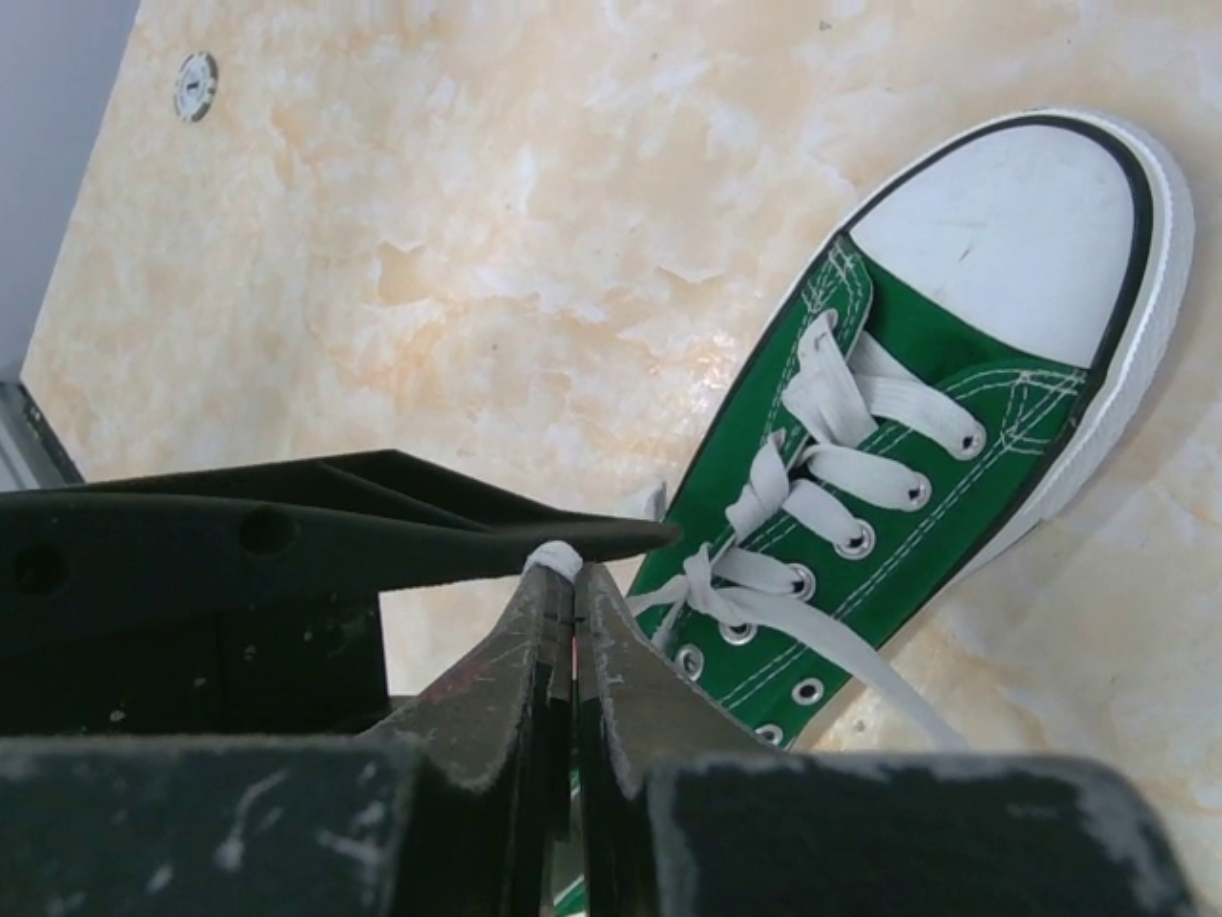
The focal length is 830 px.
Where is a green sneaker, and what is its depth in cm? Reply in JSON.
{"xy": [946, 381], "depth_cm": 19.0}
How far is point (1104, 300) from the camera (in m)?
0.18
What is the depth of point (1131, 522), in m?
0.21
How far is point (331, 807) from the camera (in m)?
0.03
